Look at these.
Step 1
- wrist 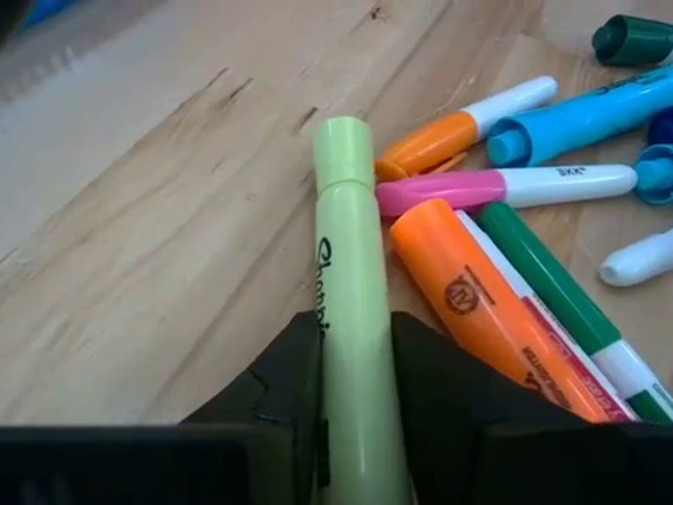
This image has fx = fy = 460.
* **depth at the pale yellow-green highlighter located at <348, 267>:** 102 millimeters.
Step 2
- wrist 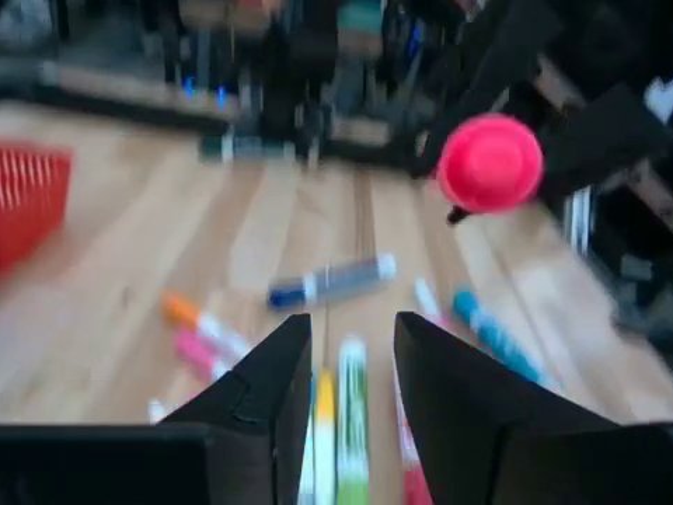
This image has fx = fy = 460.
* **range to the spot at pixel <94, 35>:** 4067 millimeters.
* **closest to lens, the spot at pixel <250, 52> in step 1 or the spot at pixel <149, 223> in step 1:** The spot at pixel <149, 223> in step 1.
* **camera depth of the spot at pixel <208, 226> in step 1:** 124 millimeters.
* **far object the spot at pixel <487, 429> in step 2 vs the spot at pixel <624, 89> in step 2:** The spot at pixel <624, 89> in step 2.
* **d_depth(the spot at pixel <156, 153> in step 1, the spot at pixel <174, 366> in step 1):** 33 millimeters.
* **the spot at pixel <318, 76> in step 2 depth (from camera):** 548 millimeters.
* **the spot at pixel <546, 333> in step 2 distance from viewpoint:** 379 millimeters.
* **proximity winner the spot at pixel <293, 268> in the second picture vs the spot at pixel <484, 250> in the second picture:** The spot at pixel <293, 268> in the second picture.
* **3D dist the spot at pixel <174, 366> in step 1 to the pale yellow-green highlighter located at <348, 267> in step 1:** 46 millimeters.
